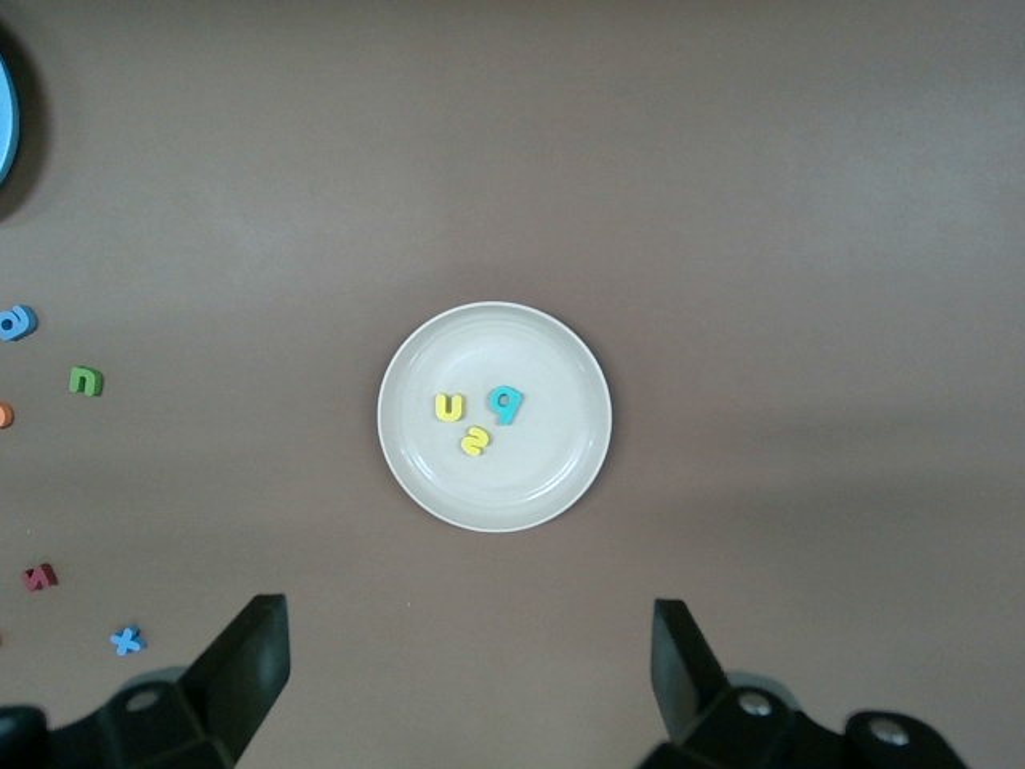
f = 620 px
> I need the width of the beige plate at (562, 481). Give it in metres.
approximately 0.200 m
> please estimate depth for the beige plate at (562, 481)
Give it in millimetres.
approximately 542 mm
